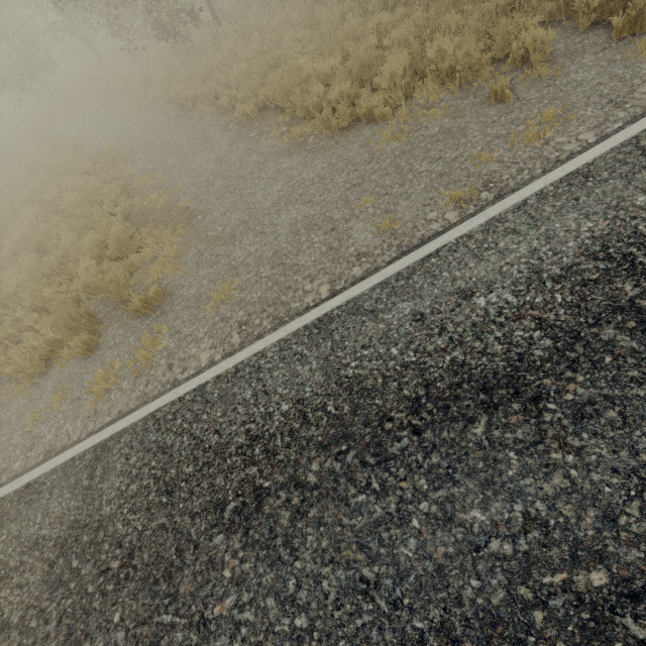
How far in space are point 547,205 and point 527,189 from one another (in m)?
0.39

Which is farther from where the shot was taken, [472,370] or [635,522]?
[472,370]

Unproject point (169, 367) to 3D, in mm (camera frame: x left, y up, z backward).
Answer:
(2323, -678, -4875)

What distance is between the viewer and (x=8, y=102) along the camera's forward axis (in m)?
30.2

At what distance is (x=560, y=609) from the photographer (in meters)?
2.06

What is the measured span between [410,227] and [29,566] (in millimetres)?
6274

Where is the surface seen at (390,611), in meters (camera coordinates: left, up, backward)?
(-0.49, -2.10, -2.36)

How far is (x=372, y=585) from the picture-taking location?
2.47m

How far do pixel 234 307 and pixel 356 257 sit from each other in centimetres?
203

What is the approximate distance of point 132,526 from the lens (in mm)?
3506

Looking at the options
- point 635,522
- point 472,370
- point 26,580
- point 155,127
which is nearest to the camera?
point 635,522

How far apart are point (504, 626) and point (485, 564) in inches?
12.7

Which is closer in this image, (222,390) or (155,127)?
(222,390)

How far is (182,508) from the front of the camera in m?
3.40

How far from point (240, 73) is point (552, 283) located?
1163cm

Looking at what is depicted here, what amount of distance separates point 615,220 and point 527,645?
3.74 m

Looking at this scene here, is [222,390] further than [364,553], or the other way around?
[222,390]

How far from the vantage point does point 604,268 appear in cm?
308

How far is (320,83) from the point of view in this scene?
7.90 meters

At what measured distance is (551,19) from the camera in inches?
234

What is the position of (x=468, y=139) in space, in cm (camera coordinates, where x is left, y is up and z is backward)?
(-229, 287, -506)

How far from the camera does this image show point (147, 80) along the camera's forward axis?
15.8 meters

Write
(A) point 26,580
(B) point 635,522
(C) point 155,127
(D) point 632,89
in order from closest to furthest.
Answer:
(B) point 635,522
(A) point 26,580
(D) point 632,89
(C) point 155,127
